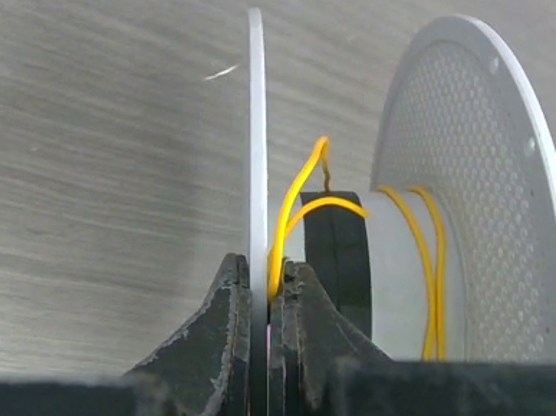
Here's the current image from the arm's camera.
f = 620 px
- How far does the camera sit from the surface at x=325, y=349? Give it in millimeters. Answer in a sentence.
- The depth of the surface at x=325, y=349 is 89 mm.
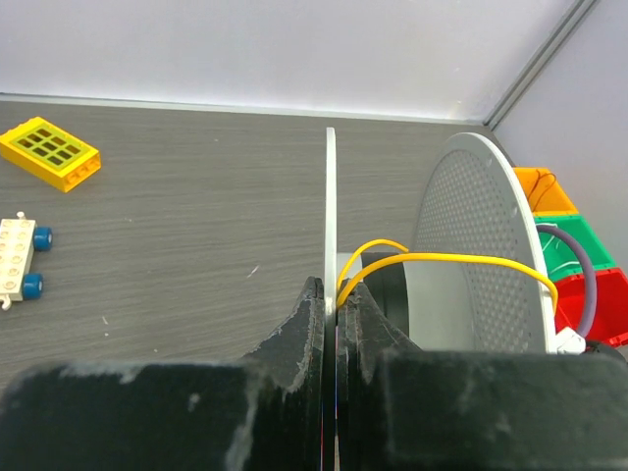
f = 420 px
- How far does the camera sit from the surface at x=582, y=208? Give it in millimeters. Answer in a sentence.
- The depth of the surface at x=582, y=208 is 861 mm.
